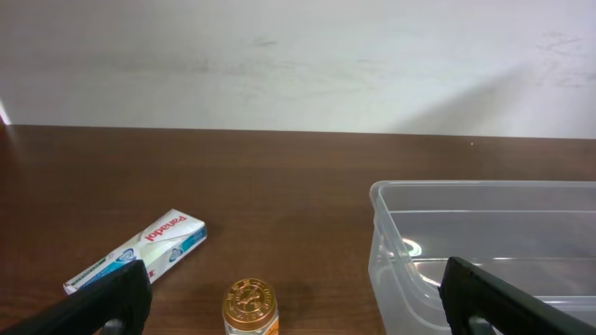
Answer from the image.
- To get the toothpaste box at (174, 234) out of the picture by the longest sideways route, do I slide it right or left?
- right
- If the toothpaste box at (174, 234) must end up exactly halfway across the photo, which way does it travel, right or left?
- right
